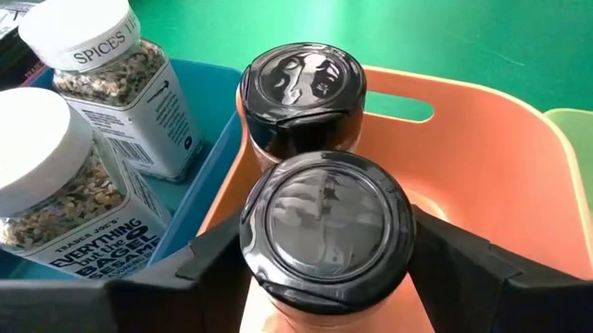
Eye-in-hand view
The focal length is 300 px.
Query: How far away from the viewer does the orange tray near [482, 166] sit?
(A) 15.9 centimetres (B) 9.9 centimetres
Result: (A)
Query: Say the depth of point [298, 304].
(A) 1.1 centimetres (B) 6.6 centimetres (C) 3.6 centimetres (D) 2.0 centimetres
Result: (B)
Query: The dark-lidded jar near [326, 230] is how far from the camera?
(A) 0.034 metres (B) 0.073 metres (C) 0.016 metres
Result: (B)
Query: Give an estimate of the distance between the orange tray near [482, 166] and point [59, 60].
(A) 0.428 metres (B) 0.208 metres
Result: (B)
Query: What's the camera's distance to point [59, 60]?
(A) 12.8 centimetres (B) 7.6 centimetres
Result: (A)
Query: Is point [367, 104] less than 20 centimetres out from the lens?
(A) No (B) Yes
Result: (A)
